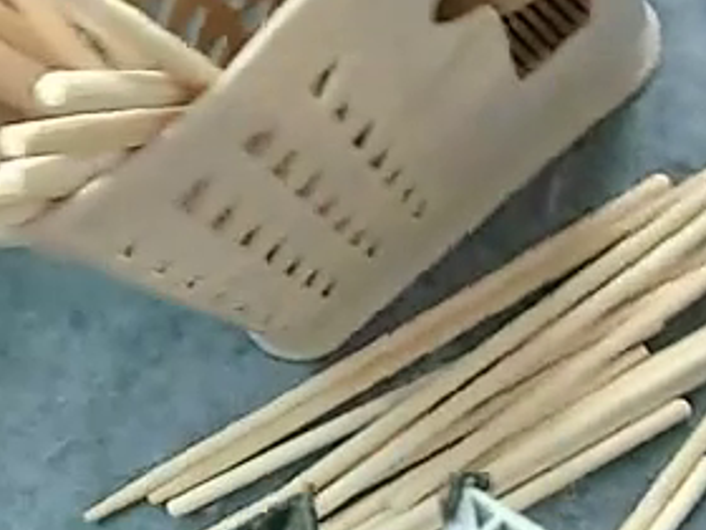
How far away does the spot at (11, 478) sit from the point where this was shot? Roughly 346 millimeters.
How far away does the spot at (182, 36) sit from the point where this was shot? Roughly 277 millimeters.
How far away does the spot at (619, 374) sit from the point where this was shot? Roughly 302 millimeters.
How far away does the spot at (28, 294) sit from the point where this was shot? Roughly 359 millimeters.
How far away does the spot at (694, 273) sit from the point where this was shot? Roughly 300 millimeters.
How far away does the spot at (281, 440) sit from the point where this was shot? Roughly 325 millimeters.
